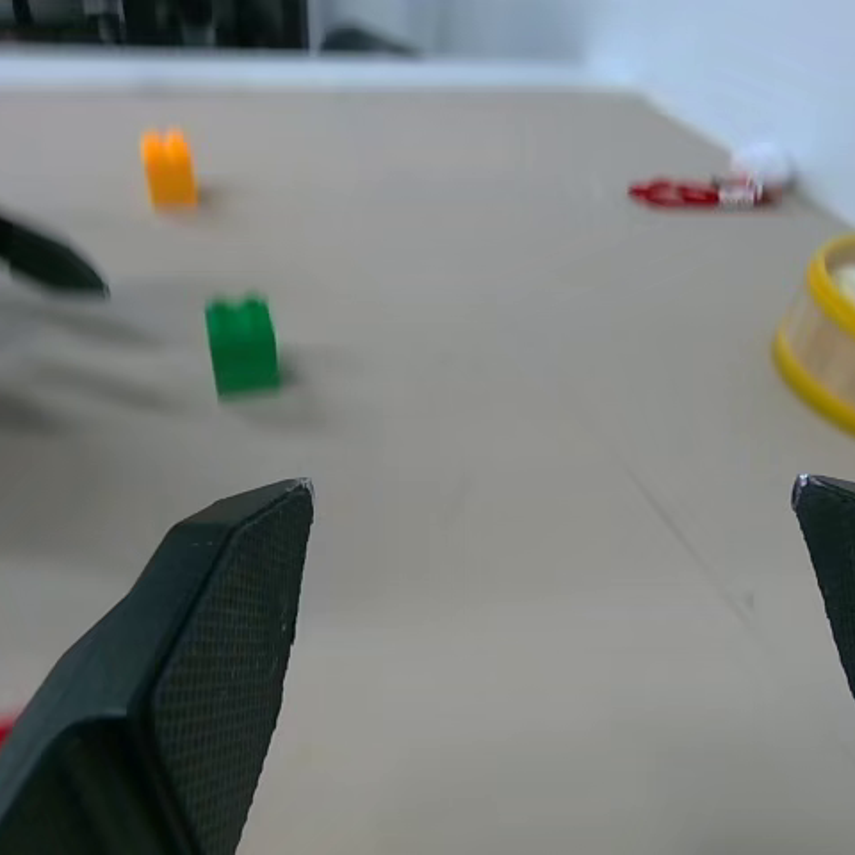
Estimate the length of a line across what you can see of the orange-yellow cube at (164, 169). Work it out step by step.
Physical size ≈ 2.9 cm
Endpoints: (147, 173), (191, 165)
Size in pixels = √((191 − 147)² + (173 − 165)²) = 45 px
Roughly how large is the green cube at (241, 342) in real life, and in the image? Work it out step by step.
Physical size ≈ 4.3 cm
Endpoints: (236, 304), (249, 390)
Size in pixels = √((249 − 236)² + (390 − 304)²) = 87 px
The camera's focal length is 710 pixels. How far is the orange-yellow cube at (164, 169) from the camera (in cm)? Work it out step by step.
Distance = focal length × physical size / size in pixels = 710 × 2.9 / 45 = 45.8 cm
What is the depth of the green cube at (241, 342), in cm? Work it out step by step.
Distance = focal length × physical size / size in pixels = 710 × 4.3 / 87 = 35.1 cm
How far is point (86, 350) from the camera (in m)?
0.357
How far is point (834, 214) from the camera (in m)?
0.668
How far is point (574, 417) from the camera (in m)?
0.365
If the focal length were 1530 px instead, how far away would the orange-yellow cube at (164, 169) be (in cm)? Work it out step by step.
Distance = focal length × physical size / size in pixels = 1530 × 2.9 / 45 = 98.6 cm
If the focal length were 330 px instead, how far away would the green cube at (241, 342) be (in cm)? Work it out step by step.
Distance = focal length × physical size / size in pixels = 330 × 4.3 / 87 = 16.3 cm
